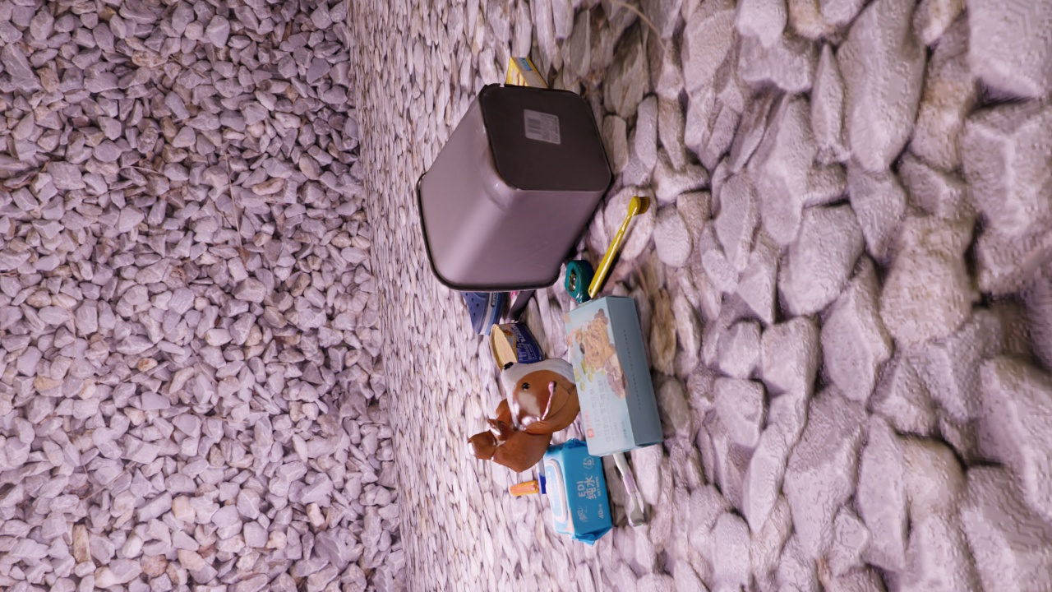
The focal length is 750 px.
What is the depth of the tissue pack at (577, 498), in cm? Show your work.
Edges: (570, 439), (589, 544)
True size parallel to the image plane ~ 14.5 cm
Apparent size = sqrt((589 - 570)**2 + (544 - 439)**2) = 107 px
Depth = focal length * true size / apparent size = 750 * 14.5 / 107 = 101.6 cm
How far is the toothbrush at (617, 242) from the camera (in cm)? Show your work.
Edges: (643, 196), (592, 298)
True size parallel to the image plane ~ 13.5 cm
Apparent size = sqrt((643 - 592)**2 + (298 - 196)**2) = 114 px
Depth = focal length * true size / apparent size = 750 * 13.5 / 114 = 88.8 cm
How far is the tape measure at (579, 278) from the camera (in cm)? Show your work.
Edges: (581, 259), (577, 303)
True size parallel to the image plane ~ 5.8 cm
Apparent size = sqrt((581 - 577)**2 + (303 - 259)**2) = 44 px
Depth = focal length * true size / apparent size = 750 * 5.8 / 44 = 98.9 cm
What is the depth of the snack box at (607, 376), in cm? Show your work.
Edges: (595, 299), (628, 452)
True size parallel to the image plane ~ 17.9 cm
Apparent size = sqrt((628 - 595)**2 + (452 - 299)**2) = 157 px
Depth = focal length * true size / apparent size = 750 * 17.9 / 157 = 85.5 cm
